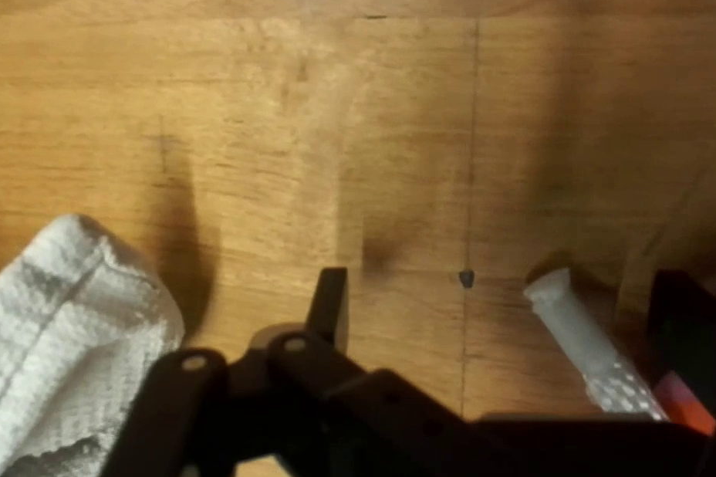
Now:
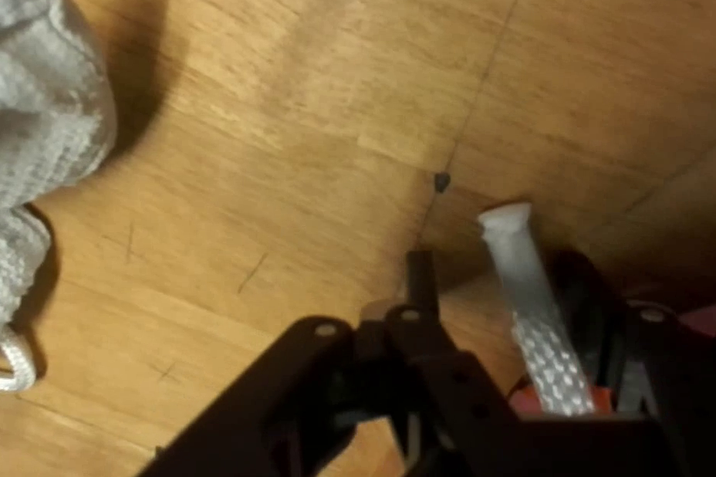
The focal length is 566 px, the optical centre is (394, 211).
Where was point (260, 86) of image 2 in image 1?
[287, 246]
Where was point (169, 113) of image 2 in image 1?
[221, 289]
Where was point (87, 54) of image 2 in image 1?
[142, 276]
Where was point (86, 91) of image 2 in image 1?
[148, 307]
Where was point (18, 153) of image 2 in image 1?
[110, 371]
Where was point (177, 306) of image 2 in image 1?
hidden
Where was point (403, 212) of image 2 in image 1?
[442, 313]
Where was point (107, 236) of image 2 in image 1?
hidden
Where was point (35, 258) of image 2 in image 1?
hidden
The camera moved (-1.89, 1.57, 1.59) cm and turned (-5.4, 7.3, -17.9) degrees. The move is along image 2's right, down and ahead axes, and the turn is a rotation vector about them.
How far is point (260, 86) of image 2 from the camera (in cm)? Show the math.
Match in image 1: (287, 246)
Lens distortion: small
Without the rotation = (287, 246) rotated by (5.4, -7.3, 17.9) degrees = (214, 146)
Parallax in y = 146 - 86 = 60 px
Pixels from centre = 146 - 211 = -65 px
Depth = (focal length × move down - pixels from centre × move ahead) / parallax = (566 × 1.57 - (-65) × 1.59) / 60 = (888.62 - (-103.35)) / 60 = 991.97 / 60 = 16.5 cm
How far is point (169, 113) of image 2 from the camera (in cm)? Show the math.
Match in image 1: (221, 289)
Lens distortion: small
Without the rotation = (221, 289) rotated by (5.4, -7.3, 17.9) degrees = (132, 168)
Parallax in y = 168 - 113 = 55 px
Pixels from centre = 168 - 211 = -43 px
Depth = (focal length × move down - pixels from centre × move ahead) / parallax = (566 × 1.57 - (-43) × 1.59) / 55 = (888.62 - (-68.37)) / 55 = 956.99 / 55 = 17.4 cm
